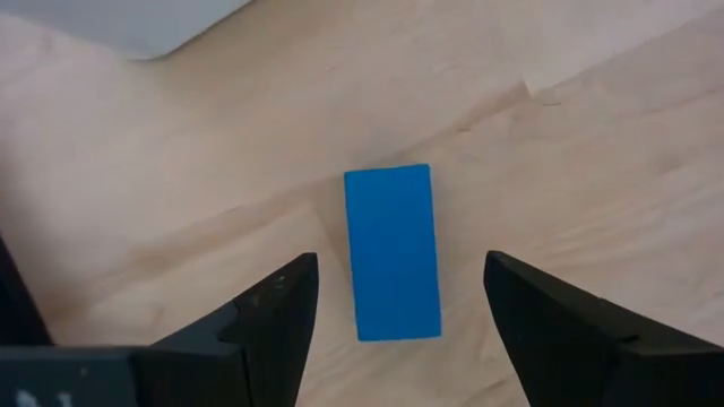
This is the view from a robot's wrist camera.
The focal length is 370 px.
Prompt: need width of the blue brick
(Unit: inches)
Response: 1.1

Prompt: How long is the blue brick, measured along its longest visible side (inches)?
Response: 2.2

